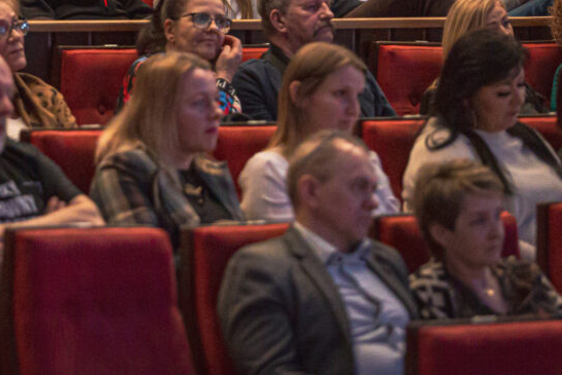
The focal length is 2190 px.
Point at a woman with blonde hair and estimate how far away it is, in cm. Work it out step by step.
Location: (164, 152)
Opposite edges: (158, 226), (175, 53)
Size in the image = √((175 − 158)² + (226 − 53)²) = 174 px
True size ≈ 39.0 cm
Distance = focal length × true size ÷ size in the image = 2190 × 39.0 ÷ 174 = 490.9 cm
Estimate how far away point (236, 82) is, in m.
5.738
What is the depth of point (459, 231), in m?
4.717
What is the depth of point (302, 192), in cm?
468.2
